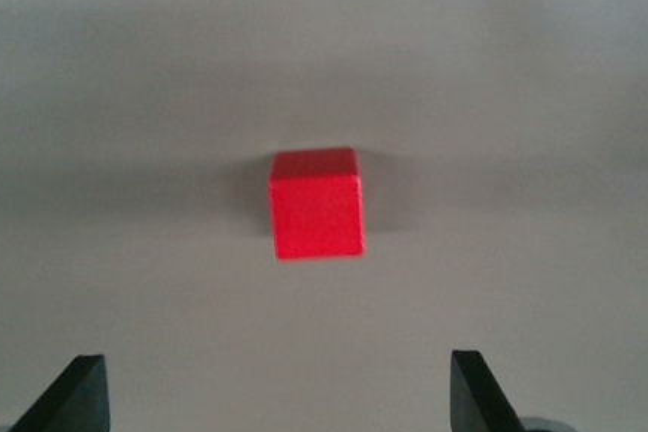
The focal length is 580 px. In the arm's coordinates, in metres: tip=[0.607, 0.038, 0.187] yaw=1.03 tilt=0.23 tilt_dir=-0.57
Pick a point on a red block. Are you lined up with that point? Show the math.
Red block: pixel (316, 183)
Spot straight below the gripper: (301, 166)
Error right in the image ≈ 0.008 m
Error up in the image ≈ -0.006 m
Image right, in the arm's axes = (cos(yaw), sin(yaw)) = (cos(1.03), sin(1.03)) = (0.515, 0.857)
Image up, in the arm's axes = (-sin(yaw), cos(yaw)) = (-0.857, 0.515)
Move = error right * image right + error up * image up = 0.008 * (0.515, 0.857) + (-0.006) * (-0.857, 0.515) = (0.009, 0.004) m
New position = tip + move = (0.607, 0.038) + (0.009, 0.004) = (0.616, 0.042) m
Distance to move = sqrt(0.009^2 + 0.004^2) = 0.010 m
Lined up (within 0.02 m)? 0.010 < 0.02, so yes
